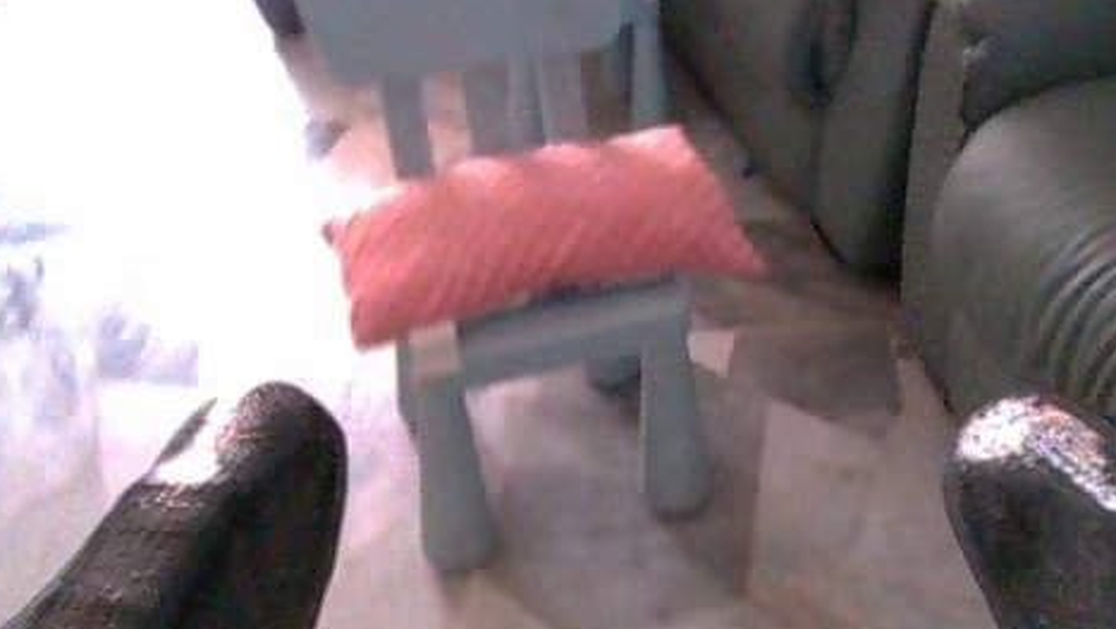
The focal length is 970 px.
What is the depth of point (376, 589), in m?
1.124
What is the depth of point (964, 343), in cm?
108.7
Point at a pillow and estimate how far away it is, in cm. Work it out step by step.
Pixel: (493, 233)
Edges: (344, 266), (724, 195)
Span in the image = sqrt((724 - 344)**2 + (266 - 195)**2) = 387 px
Real span ~ 40.9 cm
Depth = focal length * real span / span in the image = 970 * 40.9 / 387 = 102.5 cm
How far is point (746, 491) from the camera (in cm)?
121.0
